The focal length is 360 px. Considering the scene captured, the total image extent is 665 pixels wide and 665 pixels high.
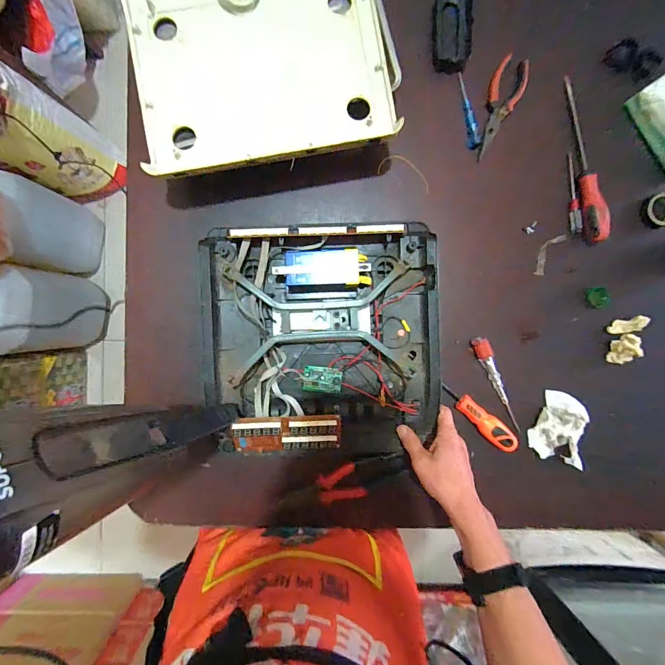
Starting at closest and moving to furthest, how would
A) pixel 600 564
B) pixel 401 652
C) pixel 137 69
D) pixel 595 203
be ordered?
pixel 401 652 → pixel 137 69 → pixel 595 203 → pixel 600 564

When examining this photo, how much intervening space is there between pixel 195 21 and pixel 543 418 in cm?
76.6

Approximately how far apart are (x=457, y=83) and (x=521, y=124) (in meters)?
0.116

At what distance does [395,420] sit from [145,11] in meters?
0.669

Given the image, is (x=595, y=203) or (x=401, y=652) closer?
(x=401, y=652)

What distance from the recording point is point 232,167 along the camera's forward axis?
1.515 feet

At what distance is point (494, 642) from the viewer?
36.9 centimetres

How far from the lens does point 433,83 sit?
54.6 centimetres

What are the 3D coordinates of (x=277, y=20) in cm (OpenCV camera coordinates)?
(-7.9, -44.3, 51.0)

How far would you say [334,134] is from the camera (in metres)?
0.496

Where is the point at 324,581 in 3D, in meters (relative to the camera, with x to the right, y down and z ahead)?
(-0.009, 0.290, 0.418)

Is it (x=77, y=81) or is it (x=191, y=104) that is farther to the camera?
(x=77, y=81)

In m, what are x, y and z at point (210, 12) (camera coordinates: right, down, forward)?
(-0.170, -0.448, 0.501)

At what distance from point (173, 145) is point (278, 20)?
23.7 cm

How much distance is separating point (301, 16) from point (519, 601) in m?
0.771

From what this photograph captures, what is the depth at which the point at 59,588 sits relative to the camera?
119.9 centimetres

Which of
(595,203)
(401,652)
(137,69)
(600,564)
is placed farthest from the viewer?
(600,564)

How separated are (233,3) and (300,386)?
21.50 inches

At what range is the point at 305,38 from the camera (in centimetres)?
50.8

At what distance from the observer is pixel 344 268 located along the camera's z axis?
1.601 feet

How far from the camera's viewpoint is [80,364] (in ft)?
4.046

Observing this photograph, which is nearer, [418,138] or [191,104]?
[191,104]

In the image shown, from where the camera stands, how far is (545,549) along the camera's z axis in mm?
1193
